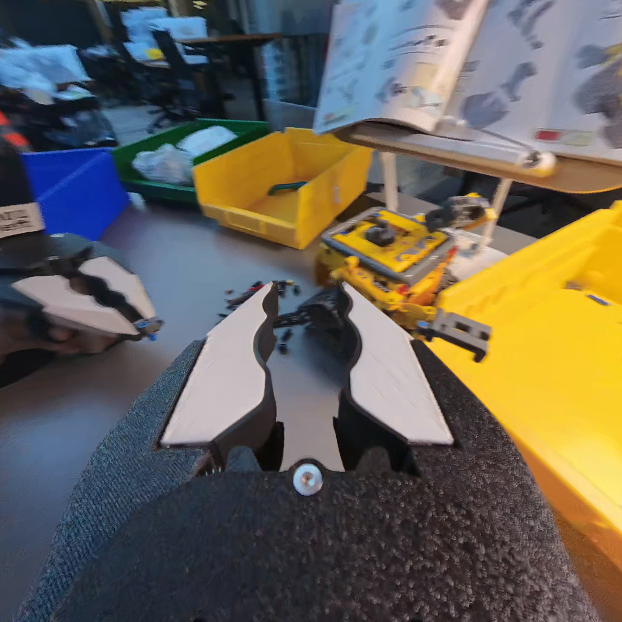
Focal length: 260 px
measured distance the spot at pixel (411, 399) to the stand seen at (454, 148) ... 27 centimetres
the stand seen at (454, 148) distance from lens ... 25 centimetres
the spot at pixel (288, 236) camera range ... 41 centimetres
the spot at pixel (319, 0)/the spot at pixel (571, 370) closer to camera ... the spot at pixel (571, 370)
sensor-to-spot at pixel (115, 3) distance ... 443 centimetres
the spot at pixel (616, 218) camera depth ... 29 centimetres
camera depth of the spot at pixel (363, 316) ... 11 centimetres
